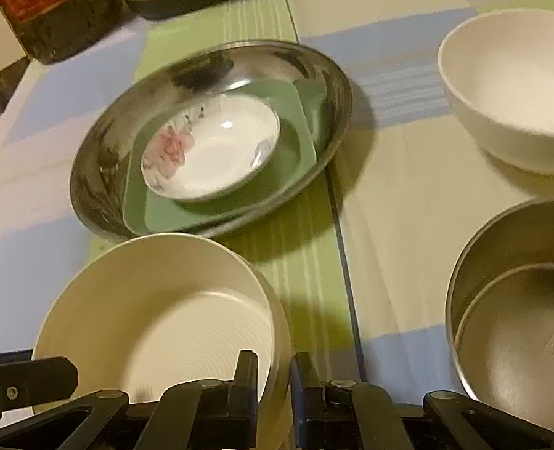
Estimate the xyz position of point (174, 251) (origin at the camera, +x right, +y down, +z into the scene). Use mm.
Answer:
(-43, 11, 190)

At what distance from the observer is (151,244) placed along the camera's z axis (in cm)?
18.9

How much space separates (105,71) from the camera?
1.627 feet

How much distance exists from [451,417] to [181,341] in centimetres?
14.1

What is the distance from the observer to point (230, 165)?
322 millimetres

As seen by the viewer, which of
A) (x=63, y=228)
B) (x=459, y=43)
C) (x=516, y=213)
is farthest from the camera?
(x=63, y=228)

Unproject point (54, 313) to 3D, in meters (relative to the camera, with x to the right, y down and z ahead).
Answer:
(-0.094, 0.037, 0.177)

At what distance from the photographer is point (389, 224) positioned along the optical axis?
0.257 m

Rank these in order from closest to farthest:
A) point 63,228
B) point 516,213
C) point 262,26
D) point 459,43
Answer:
point 516,213, point 459,43, point 63,228, point 262,26

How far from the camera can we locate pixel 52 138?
17.30 inches

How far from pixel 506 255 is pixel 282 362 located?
12.0 centimetres

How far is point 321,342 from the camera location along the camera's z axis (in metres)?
0.230

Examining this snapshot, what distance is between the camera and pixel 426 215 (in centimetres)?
25.4

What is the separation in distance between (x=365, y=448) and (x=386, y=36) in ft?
1.229

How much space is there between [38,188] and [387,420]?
40.2 cm

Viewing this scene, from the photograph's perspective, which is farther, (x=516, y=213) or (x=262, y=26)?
(x=262, y=26)

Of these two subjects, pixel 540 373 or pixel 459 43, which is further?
pixel 459 43

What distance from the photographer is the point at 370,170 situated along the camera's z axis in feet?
0.938

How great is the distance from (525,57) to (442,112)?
7.2 centimetres

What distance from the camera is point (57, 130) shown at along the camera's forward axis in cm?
44.7

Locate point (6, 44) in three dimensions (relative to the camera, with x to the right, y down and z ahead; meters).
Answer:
(-0.857, -0.594, 1.214)

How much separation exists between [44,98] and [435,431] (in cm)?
57.2

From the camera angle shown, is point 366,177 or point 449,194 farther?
point 366,177
